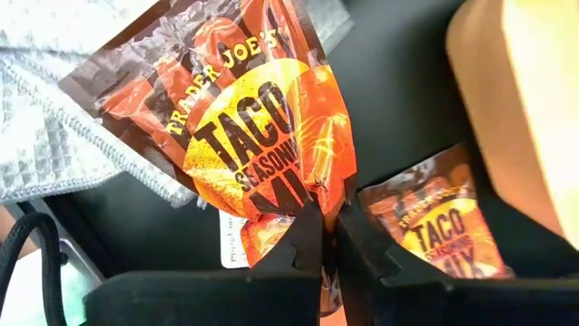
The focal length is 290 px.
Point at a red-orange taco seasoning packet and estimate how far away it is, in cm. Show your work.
Pixel: (208, 85)
Edge pixels: (87, 110), (346, 110)
Size in the image = 346 − 87 = 259 px
Physical size ≈ 9.0 cm
Distance = focal length × physical size ÷ size in the image = 290 × 9.0 ÷ 259 = 10.1 cm
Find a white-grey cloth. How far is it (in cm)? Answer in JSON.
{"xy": [63, 155], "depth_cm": 16.7}
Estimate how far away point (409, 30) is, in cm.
17.7
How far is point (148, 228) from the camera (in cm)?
18.8
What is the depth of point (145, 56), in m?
0.099
